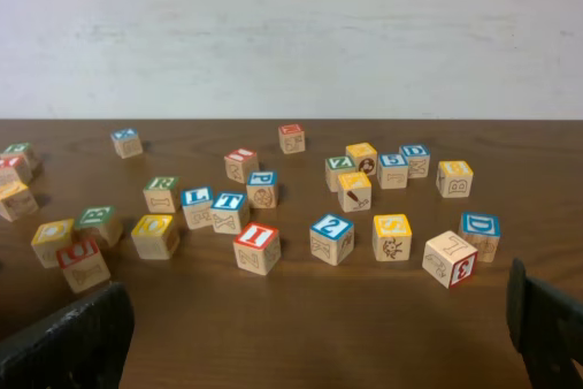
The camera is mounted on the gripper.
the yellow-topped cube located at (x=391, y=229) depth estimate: 32 cm
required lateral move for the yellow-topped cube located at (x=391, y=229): right
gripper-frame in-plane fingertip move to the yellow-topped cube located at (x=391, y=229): right 6 cm, down 10 cm
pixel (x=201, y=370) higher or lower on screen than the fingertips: lower
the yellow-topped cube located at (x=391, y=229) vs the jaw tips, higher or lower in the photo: higher
